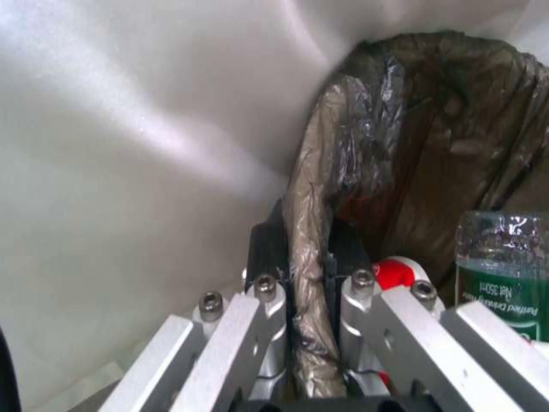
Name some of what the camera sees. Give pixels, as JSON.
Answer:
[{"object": "green bottle", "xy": [500, 275]}]

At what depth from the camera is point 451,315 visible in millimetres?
81

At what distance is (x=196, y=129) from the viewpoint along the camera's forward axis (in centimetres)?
14.4

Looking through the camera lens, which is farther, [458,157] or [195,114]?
[458,157]

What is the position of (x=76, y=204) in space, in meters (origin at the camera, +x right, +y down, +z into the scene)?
(-0.098, -0.001, 0.138)

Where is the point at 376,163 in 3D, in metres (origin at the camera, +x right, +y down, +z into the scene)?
(0.053, -0.017, 0.143)

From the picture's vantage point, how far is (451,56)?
15.7 centimetres

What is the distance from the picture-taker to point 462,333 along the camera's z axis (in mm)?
78

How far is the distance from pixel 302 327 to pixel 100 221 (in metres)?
0.115

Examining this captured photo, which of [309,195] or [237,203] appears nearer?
[309,195]

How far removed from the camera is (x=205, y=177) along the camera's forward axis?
0.159 meters

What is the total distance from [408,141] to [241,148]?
11.8 centimetres

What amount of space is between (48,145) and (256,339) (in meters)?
0.113

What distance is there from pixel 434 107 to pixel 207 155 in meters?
0.149

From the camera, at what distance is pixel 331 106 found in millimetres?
128

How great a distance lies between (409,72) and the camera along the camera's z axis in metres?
0.155

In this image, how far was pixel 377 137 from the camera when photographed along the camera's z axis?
0.140 m
